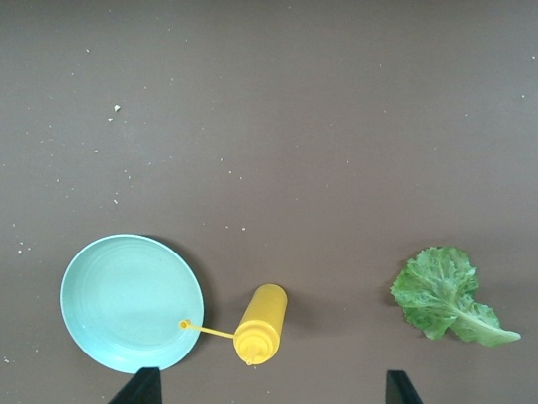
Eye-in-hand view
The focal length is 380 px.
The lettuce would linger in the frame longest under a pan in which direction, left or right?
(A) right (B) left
(A) right
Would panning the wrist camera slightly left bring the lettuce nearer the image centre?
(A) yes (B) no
(B) no
